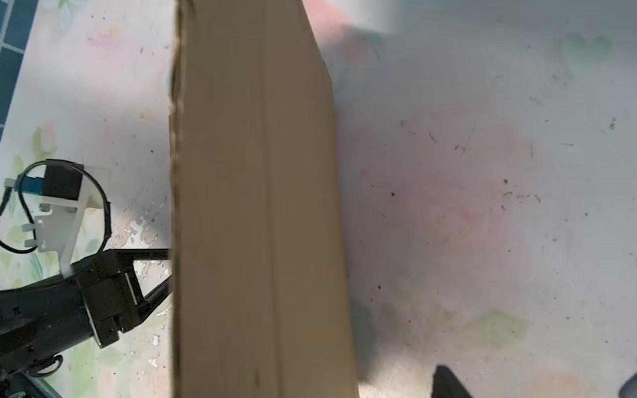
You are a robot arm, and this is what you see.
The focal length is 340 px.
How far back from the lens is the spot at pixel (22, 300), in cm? about 26.6 centimeters
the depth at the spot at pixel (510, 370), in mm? about 272 millimeters
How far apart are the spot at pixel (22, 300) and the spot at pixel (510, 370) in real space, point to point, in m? about 0.382 meters
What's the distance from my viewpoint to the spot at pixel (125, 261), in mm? about 301 millimeters
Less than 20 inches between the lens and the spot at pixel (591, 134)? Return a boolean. true
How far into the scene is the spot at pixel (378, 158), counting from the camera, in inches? about 12.7 inches
